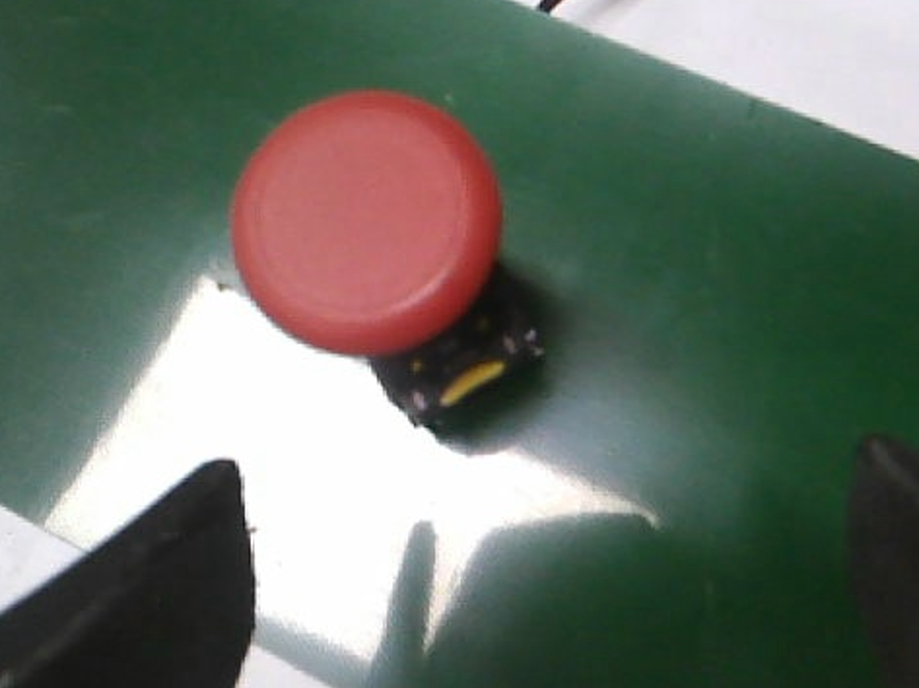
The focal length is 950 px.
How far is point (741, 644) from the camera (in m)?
0.184
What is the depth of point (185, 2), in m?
0.230
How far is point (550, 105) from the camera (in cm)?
21.8
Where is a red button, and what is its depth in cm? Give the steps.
Position in the image: (366, 214)
Opposite edges: (232, 223), (500, 223)
Span in pixels = 500 - 232 = 268 px
True span ~ 3.7 cm
Distance = focal length * true span / span in pixels = 950 * 3.7 / 268 = 13.1 cm
